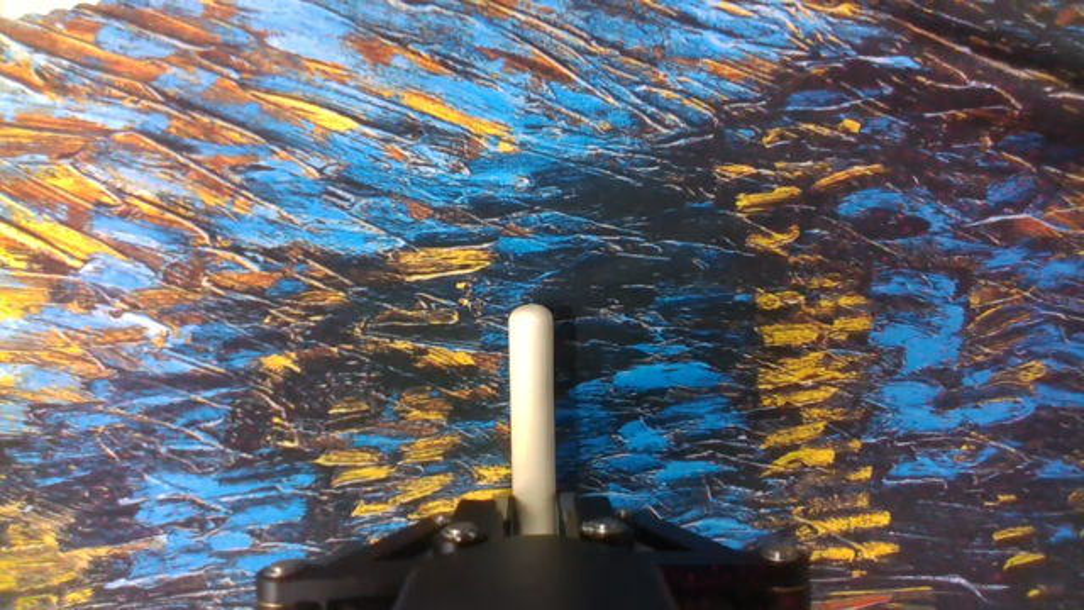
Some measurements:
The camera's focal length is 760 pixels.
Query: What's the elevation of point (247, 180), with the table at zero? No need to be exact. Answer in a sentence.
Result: Its height is 0.00 m.
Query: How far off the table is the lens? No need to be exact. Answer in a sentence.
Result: The camera is at 0.26 m.
